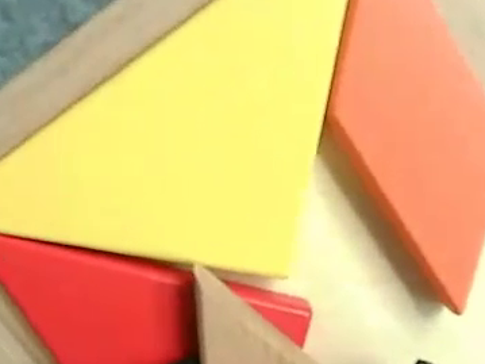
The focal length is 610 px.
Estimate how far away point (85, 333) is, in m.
0.119
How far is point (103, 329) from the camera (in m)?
0.119
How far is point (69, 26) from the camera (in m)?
0.115
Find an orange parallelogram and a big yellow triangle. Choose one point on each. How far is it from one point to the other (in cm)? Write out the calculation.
Orange parallelogram: pixel (414, 129), depth: about 11.4 cm
Big yellow triangle: pixel (191, 154), depth: about 11.2 cm
Offset across the image: about 4.2 cm
Depth offset = 11.4 - 11.2 = 0.2 cm
Total distance = sqrt(offset across the image^2 + depth offset^2) = sqrt(4.2^2 + 0.2^2) = 4.2 cm
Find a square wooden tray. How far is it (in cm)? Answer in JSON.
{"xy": [68, 65], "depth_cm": 10.8}
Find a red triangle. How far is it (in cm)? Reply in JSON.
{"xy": [101, 325], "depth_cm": 11.9}
